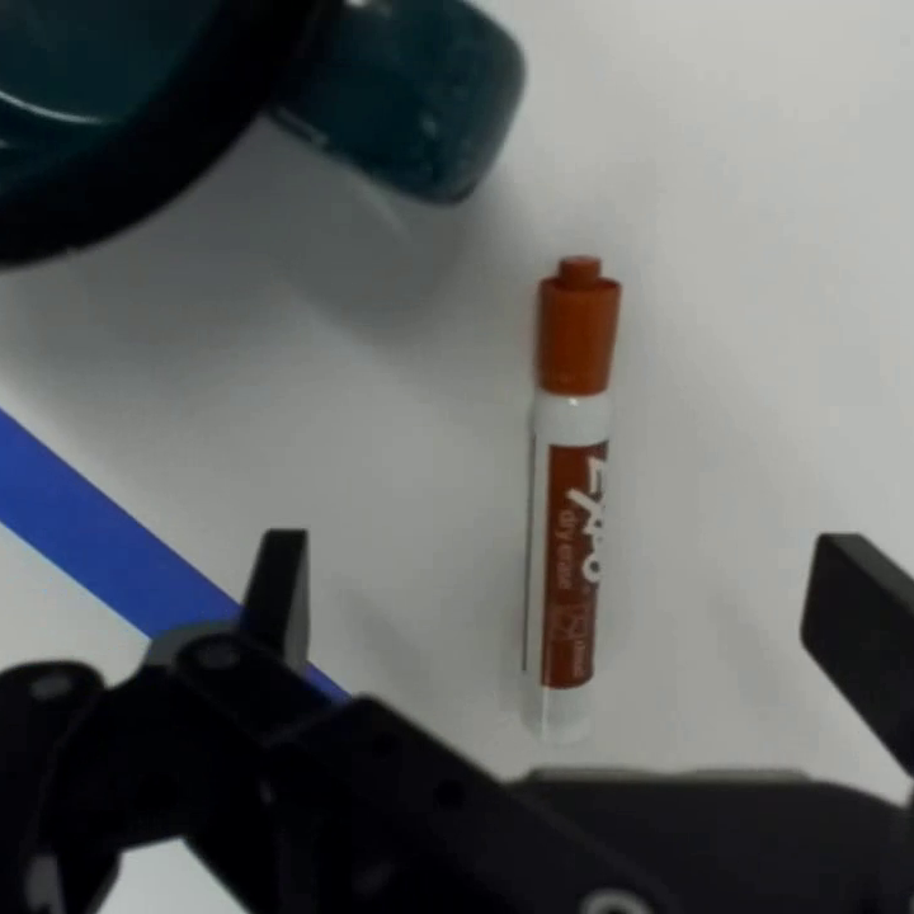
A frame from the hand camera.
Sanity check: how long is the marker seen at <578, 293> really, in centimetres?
12.2
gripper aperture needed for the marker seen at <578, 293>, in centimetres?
1.6
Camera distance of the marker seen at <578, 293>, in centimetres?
19.8
